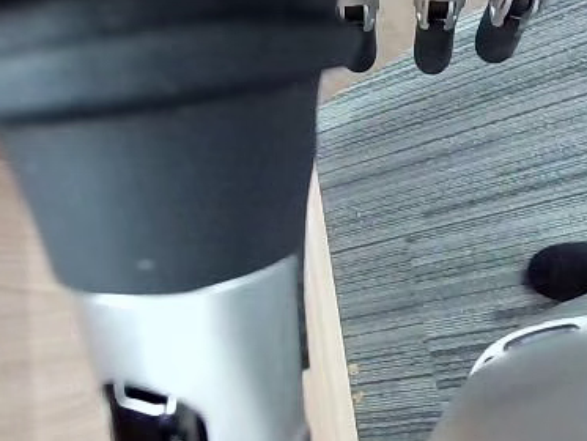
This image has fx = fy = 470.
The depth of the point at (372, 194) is 68.5 cm.
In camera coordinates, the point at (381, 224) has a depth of 67.4 cm.
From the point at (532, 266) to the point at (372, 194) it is 23.8 cm.
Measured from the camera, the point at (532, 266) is 55.8 cm away.
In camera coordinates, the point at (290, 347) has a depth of 7.2 cm.
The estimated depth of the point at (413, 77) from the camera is 66.4 cm.
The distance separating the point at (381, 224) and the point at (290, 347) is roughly 61.6 cm.
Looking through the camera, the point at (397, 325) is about 65.2 cm away.
